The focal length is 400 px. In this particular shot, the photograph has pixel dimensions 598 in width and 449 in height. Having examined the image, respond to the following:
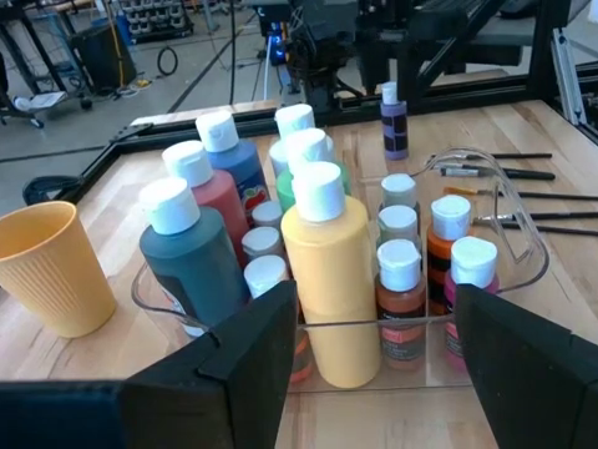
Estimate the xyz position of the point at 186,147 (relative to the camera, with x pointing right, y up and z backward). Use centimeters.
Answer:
(-7.3, 5.0, -27.3)

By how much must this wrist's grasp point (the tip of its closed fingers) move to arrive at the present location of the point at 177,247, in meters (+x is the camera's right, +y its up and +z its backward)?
(-0.087, 0.007, -0.121)

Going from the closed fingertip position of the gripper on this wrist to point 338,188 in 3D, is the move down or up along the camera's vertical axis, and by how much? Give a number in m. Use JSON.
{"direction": "up", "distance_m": 0.039}

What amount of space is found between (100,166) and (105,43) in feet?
12.424

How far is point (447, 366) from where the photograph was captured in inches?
10.27

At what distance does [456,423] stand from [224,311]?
16.8cm

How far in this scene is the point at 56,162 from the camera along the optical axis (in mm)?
3023

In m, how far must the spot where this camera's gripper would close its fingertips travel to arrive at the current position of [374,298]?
0.147

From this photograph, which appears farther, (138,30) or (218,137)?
(138,30)

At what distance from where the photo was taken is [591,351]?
0.206 ft

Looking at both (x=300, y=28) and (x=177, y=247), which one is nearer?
(x=177, y=247)

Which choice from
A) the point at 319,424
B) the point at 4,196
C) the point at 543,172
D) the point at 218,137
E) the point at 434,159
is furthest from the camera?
the point at 4,196

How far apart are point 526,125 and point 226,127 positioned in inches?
18.60

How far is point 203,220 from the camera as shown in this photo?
243mm

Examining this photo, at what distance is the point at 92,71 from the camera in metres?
3.923

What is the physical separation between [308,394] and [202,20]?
18.477ft

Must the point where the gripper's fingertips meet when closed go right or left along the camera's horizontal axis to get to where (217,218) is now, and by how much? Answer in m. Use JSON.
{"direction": "left", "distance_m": 0.069}

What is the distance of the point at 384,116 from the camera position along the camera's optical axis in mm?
523

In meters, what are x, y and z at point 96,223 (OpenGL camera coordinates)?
(-0.265, 0.001, -0.559)

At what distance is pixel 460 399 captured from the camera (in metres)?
0.266

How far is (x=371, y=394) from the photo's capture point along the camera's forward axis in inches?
11.13

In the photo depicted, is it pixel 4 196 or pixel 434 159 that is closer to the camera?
pixel 434 159

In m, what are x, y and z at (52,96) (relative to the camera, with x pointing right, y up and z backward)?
(-2.172, 1.136, -3.809)

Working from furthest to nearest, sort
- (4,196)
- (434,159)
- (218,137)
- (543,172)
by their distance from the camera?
(4,196)
(434,159)
(543,172)
(218,137)

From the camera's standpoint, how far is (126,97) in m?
3.947

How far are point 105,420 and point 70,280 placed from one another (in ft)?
1.179

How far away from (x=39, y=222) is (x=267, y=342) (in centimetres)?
37.4
